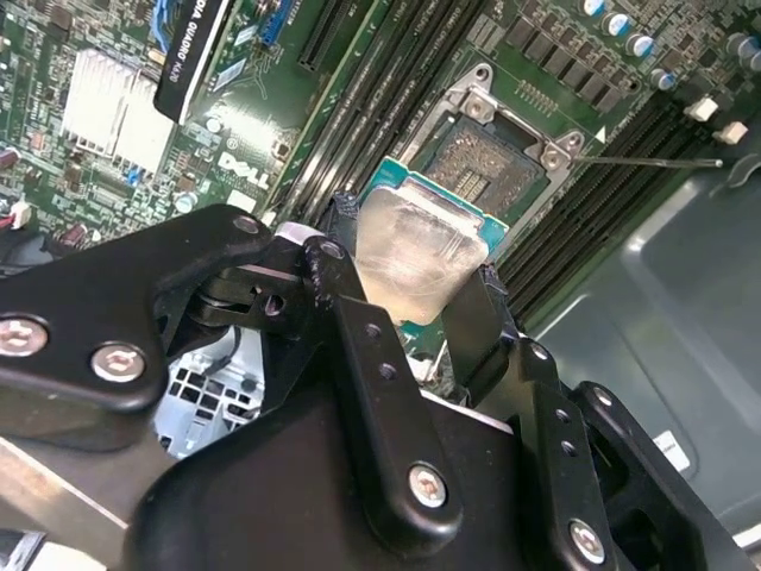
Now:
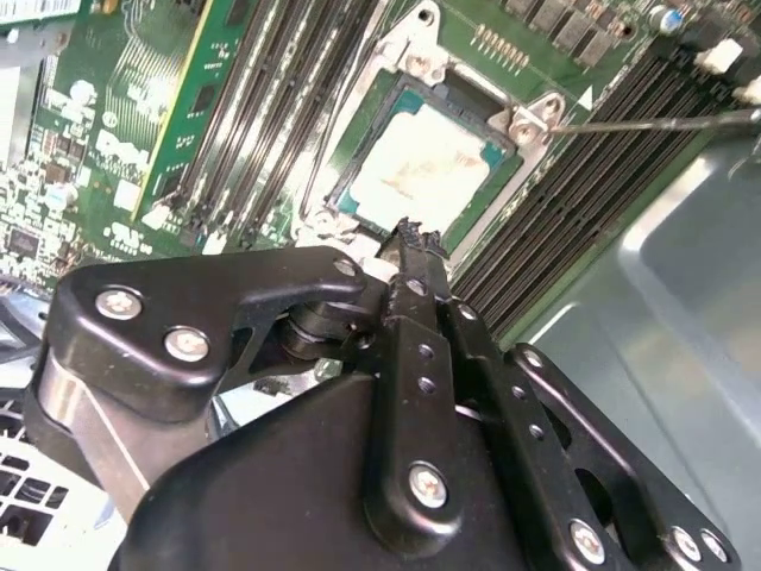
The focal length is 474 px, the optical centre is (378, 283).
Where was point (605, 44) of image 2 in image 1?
[616, 96]
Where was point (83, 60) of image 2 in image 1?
[219, 100]
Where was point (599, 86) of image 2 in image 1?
[611, 126]
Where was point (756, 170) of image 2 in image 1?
[731, 193]
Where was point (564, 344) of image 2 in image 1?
[578, 326]
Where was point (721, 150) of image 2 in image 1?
[704, 176]
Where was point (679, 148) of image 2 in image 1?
[671, 174]
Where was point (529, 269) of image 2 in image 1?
[551, 266]
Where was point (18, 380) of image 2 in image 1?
hidden
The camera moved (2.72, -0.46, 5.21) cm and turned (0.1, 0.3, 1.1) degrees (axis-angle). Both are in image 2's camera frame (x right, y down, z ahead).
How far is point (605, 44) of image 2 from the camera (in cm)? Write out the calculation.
Same point in image 1: (616, 96)
Lens distortion: small
Corrected for the turn = (616, 96) rotated by (-0.1, -0.3, -1.1) degrees = (609, 93)
Shift in y = 93 - 44 = 49 px
Pixels from centre = 93 - 283 = -190 px
Depth = (focal length × move down - pixels from centre × move ahead) / shift = (474 × (-0.46) - (-190) × 5.21) / 49 = (-218.04 - (-989.9)) / 49 = 771.86 / 49 = 15.8 cm
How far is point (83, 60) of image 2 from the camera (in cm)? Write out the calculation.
Same point in image 1: (219, 100)
Lens distortion: small
Corrected for the turn = (219, 100) rotated by (-0.1, -0.3, -1.1) degrees = (213, 104)
Shift in x = 213 - 83 = 130 px
Pixels from centre = 213 - 378 = -165 px
Depth = (focal length × move right - pixels from centre × move ahead) / shift = (474 × 2.72 - (-165) × 5.21) / 130 = (1289.28 - (-859.65)) / 130 = 2148.93 / 130 = 16.5 cm
